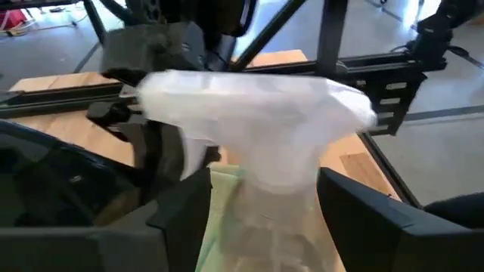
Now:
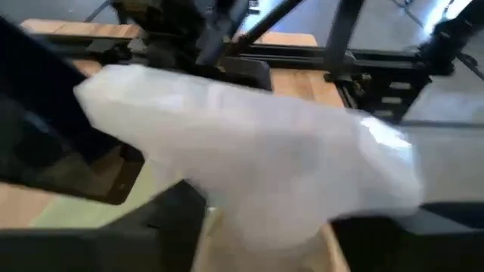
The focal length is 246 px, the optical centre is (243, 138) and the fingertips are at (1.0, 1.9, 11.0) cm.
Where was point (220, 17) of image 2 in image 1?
[209, 59]
